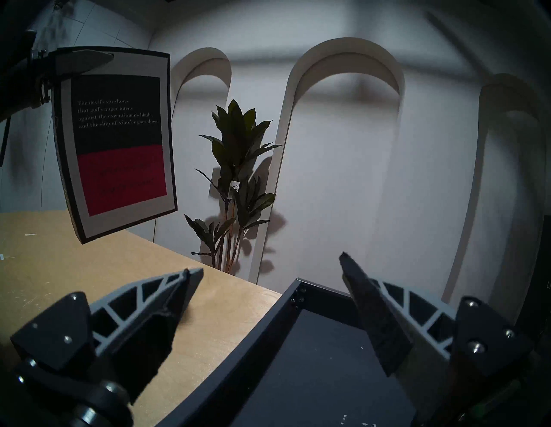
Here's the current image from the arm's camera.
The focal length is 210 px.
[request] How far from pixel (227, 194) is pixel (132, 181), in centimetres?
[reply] 112.4 cm
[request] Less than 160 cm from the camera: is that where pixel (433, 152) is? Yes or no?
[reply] Yes
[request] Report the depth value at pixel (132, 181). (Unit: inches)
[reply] 12.2 in
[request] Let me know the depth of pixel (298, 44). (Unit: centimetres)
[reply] 139.3 cm
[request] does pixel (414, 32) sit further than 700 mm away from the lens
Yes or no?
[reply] Yes
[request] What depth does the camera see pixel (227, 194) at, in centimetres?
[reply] 142.8 cm
